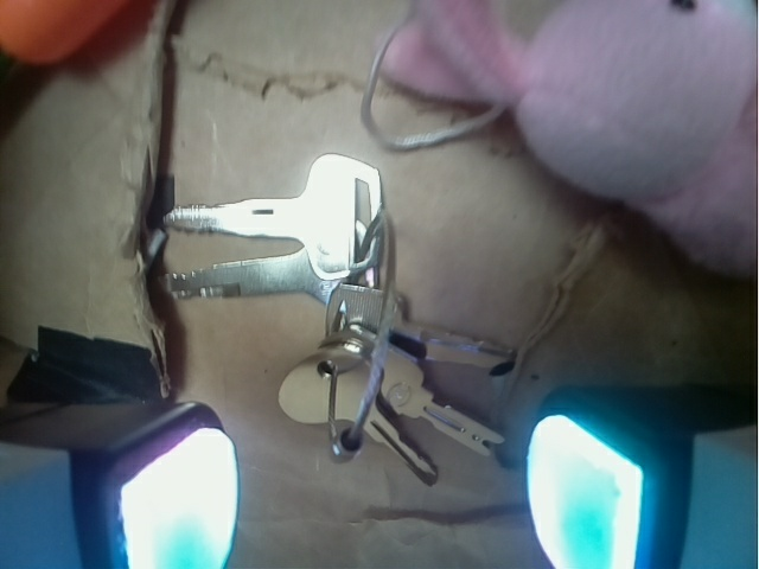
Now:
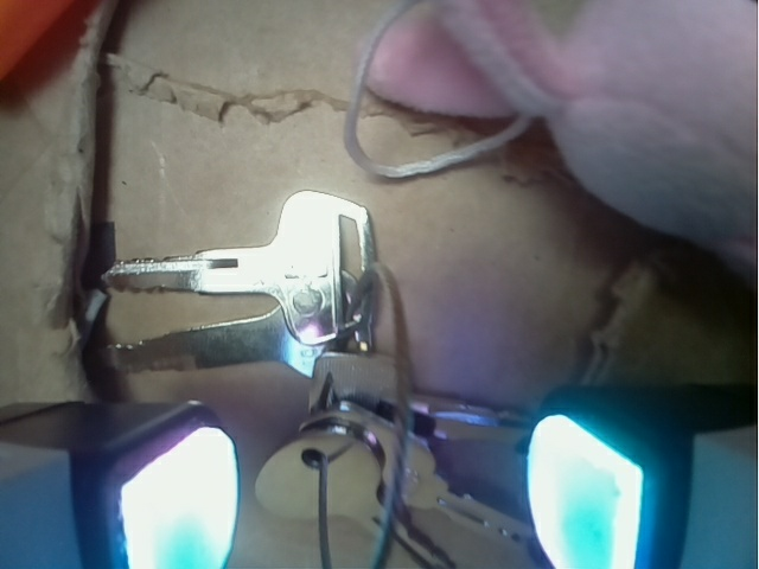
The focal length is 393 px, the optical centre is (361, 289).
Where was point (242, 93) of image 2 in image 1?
[281, 73]
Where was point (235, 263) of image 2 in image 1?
[271, 211]
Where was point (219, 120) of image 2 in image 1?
[262, 95]
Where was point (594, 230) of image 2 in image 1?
[561, 195]
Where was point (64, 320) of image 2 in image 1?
[133, 252]
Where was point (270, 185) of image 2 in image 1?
[302, 149]
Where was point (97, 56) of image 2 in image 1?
[164, 38]
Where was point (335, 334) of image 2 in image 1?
[348, 272]
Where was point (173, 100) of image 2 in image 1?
[225, 77]
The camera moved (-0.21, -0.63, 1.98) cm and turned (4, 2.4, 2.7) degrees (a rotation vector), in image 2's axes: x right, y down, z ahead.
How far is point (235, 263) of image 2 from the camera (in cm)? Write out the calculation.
Match in image 1: (271, 211)
Lens distortion: small
With the camera's turn undone = (271, 211) rotated by (-4, -2.4, -2.7) degrees = (252, 243)
Shift in y = 243 - 263 = -20 px
Pixels from centre = 243 - 289 = -46 px
Depth = (focal length * move down - pixels from centre * move ahead) / shift = (393 * (-0.63) - (-46) * 1.98) / (-20) = (-247.59 - (-91.08)) / (-20) = -156.51 / (-20) = 7.8 cm
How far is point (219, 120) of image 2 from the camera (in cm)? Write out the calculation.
Match in image 1: (262, 95)
Lens distortion: small
With the camera's turn undone = (262, 95) rotated by (-4, -2.4, -2.7) degrees = (239, 131)
Shift in x = 239 - 219 = 20 px
Pixels from centre = 239 - 361 = -122 px
Depth = (focal length * move right - pixels from centre * move ahead) / shift = (393 * (-0.21) - (-122) * 1.98) / 20 = (-82.53 - (-241.56)) / 20 = 159.03 / 20 = 8.0 cm
